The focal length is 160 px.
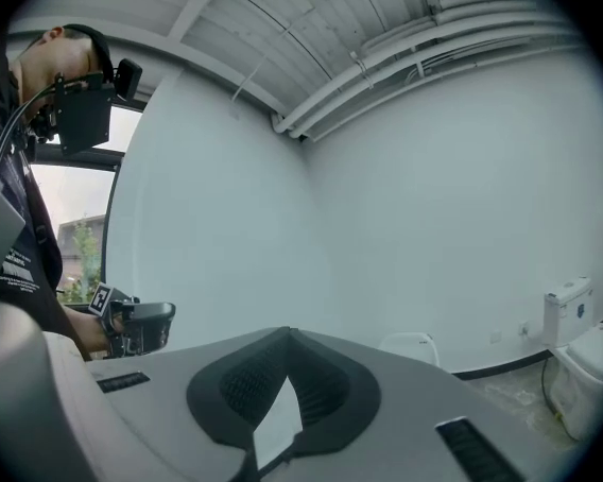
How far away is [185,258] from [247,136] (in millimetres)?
1232

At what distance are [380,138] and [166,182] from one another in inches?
78.09

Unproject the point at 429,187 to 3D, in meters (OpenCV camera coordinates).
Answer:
(1.193, -0.501, 1.255)

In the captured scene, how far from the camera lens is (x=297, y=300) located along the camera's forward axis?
1106 millimetres

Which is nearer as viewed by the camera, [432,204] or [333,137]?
[432,204]

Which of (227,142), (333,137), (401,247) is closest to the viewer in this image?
(227,142)

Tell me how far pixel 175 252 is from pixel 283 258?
0.702 m

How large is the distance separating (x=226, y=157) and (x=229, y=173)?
14.6cm

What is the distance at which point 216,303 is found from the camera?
66.4 centimetres

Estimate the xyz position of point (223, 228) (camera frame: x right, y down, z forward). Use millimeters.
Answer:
(-430, -70, 825)

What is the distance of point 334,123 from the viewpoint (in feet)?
5.789

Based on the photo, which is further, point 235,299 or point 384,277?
point 384,277

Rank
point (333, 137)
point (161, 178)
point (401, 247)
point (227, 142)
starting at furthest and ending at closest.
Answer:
point (333, 137)
point (401, 247)
point (227, 142)
point (161, 178)

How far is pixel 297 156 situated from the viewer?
1953 mm

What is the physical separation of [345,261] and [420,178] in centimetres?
113.2

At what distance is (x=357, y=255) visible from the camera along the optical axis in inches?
64.98

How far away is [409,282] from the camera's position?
1.326 m

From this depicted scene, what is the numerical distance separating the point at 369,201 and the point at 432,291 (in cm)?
105.8

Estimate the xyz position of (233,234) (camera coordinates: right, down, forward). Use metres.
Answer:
(-0.390, -0.041, 0.865)

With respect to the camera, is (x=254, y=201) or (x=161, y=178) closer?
(x=161, y=178)

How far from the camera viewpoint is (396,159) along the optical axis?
1438mm

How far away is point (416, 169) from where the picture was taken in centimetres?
132.2

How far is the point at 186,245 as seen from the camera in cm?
63.9
